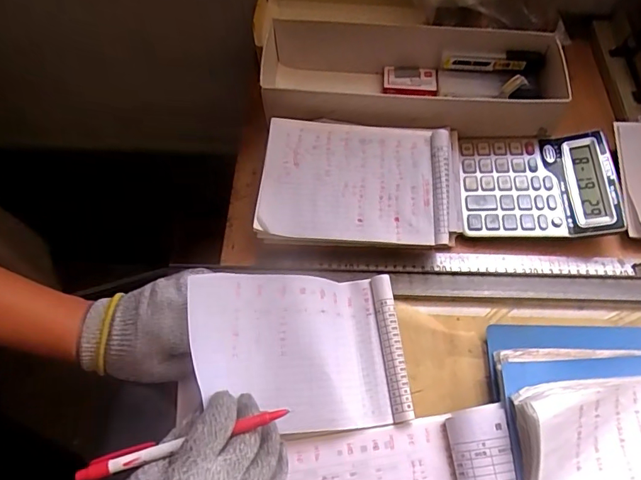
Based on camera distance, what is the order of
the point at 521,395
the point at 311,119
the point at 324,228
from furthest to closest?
the point at 311,119, the point at 324,228, the point at 521,395

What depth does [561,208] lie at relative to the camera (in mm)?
497

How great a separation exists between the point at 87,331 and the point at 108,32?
0.458 m

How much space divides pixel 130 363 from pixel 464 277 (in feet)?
1.062

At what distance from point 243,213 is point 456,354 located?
0.869 ft

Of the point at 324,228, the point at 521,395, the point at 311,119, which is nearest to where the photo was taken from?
the point at 521,395

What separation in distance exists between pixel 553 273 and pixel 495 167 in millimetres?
138

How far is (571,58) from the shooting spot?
615 millimetres

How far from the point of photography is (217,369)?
38.6 centimetres

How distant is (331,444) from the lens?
39.9 centimetres

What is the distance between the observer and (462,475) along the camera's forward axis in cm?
37.2

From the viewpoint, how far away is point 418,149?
1.682 feet

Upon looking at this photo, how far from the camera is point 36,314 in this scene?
1.277ft

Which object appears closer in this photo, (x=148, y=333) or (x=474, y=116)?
(x=148, y=333)

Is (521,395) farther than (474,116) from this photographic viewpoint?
No

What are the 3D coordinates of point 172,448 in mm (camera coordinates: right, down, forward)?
(-100, 142, 330)

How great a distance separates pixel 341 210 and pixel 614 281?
0.989 feet

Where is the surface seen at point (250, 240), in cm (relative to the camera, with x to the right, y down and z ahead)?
(-7.3, 0.0, 50.3)

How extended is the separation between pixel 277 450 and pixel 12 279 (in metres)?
0.241

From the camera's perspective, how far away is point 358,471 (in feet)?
1.276

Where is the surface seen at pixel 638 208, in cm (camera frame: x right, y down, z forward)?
(35.3, -3.5, 49.1)

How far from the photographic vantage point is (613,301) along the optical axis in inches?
18.22

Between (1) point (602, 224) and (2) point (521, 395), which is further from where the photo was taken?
(1) point (602, 224)
